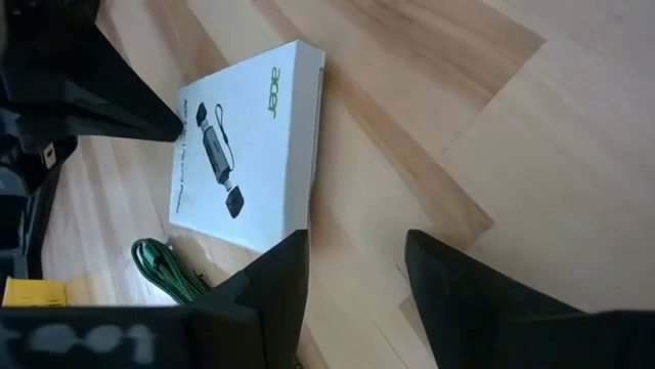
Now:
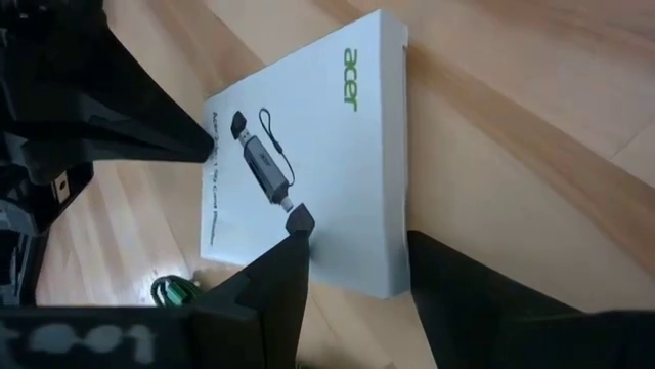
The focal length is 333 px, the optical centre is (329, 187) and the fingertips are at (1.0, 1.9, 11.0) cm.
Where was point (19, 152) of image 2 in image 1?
[13, 125]
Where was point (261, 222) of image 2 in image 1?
[211, 198]
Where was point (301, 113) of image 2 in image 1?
[245, 110]
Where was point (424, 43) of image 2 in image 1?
[339, 64]
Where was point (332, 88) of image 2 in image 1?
[260, 97]
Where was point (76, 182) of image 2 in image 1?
[62, 152]
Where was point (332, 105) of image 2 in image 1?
[259, 110]
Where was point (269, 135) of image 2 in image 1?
[220, 127]
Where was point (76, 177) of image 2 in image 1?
[62, 148]
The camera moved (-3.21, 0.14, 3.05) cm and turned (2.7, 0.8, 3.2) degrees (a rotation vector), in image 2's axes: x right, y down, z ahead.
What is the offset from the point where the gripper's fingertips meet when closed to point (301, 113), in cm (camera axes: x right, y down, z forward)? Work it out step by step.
Match in image 1: (245, 110)
Lens distortion: small
With the camera's turn undone = (245, 110) rotated by (-2.7, -0.8, -3.2) degrees = (237, 131)
Shift in x = 237 - 301 = -64 px
Pixels from centre = 237 - 329 = -92 px
Depth = (focal length * move right - pixels from centre * move ahead) / shift = (333 * (-3.21) - (-92) * 3.05) / (-64) = (-1068.93 - (-280.6)) / (-64) = -788.33 / (-64) = 12.3 cm
Right of the camera = (x - centre x) * depth / focal length = (301 - 329) * 12.3 / 333 = -1.0 cm
Down from the camera = (y - centre y) * depth / focal length = (113 - 187) * 12.3 / 333 = -2.7 cm
From the fingertips = (right, down, depth) - fingertips = (-1.0, -2.7, 12.3) - (1.0, 1.9, 11.0) = (-2.0, -4.6, 1.3) cm
Between the fingers? no
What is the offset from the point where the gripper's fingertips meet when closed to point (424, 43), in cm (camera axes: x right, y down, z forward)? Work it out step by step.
Match in image 1: (339, 64)
Lens distortion: small
With the camera's turn undone = (339, 64) rotated by (-2.7, -0.8, -3.2) degrees = (328, 81)
Shift in x = 328 - 424 = -96 px
Pixels from centre = 328 - 329 = -1 px
Depth = (focal length * move right - pixels from centre * move ahead) / shift = (333 * (-3.21) - (-1) * 3.05) / (-96) = (-1068.93 - (-3.05)) / (-96) = -1065.88 / (-96) = 11.1 cm
Right of the camera = (x - centre x) * depth / focal length = (424 - 329) * 11.1 / 333 = 3.2 cm
Down from the camera = (y - centre y) * depth / focal length = (43 - 187) * 11.1 / 333 = -4.8 cm
From the fingertips = (right, down, depth) - fingertips = (3.2, -4.8, 11.1) - (1.0, 1.9, 11.0) = (2.2, -6.7, 0.1) cm
Between the fingers? no
